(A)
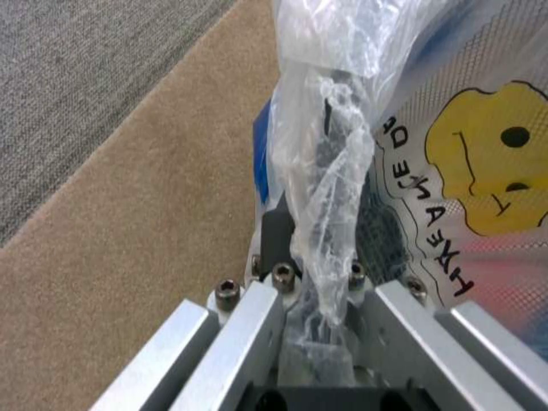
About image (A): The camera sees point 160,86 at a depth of 43 cm.
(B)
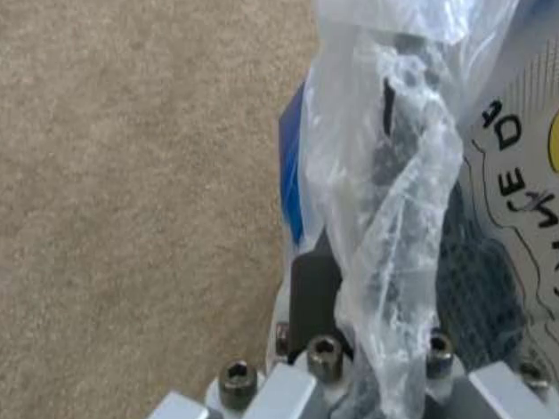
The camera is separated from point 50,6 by 42 cm.
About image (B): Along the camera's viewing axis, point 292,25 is 44 cm out.
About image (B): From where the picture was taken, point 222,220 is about 38 cm away.
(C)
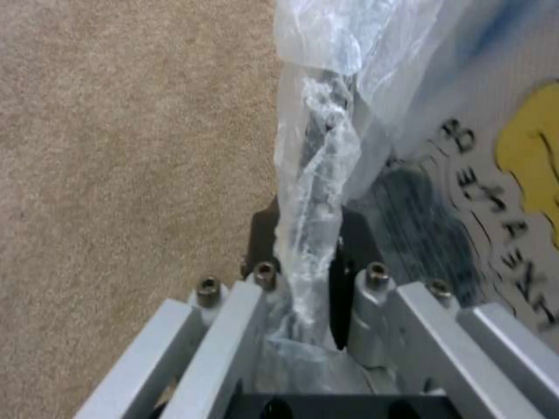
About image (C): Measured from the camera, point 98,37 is 34 cm away.
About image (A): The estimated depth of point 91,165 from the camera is 36 cm.
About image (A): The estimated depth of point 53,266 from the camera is 32 cm.
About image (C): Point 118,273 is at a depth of 30 cm.
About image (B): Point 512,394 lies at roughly 8 cm from the camera.
